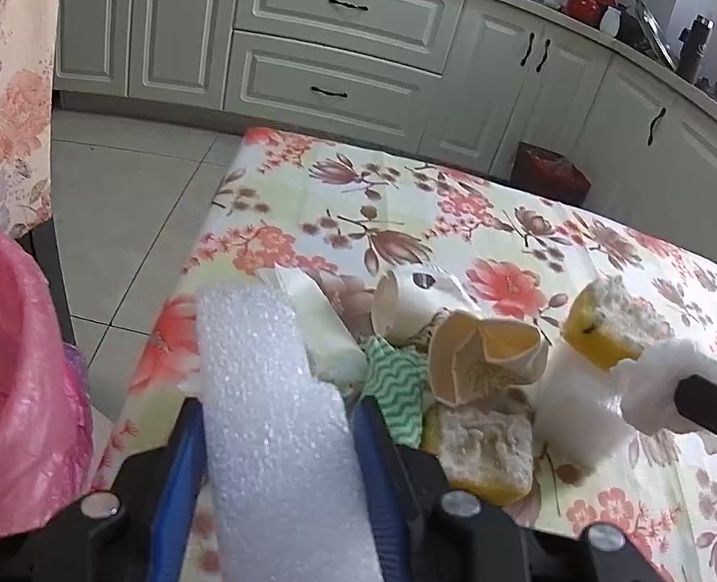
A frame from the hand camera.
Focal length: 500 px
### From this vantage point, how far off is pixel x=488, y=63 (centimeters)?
157.2 cm

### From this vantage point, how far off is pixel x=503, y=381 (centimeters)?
28.5 cm

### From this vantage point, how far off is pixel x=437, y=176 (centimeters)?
53.0 cm

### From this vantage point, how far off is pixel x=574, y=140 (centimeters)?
174.8 cm

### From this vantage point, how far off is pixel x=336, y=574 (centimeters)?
9.5 cm

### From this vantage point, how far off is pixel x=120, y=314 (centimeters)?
103.6 cm

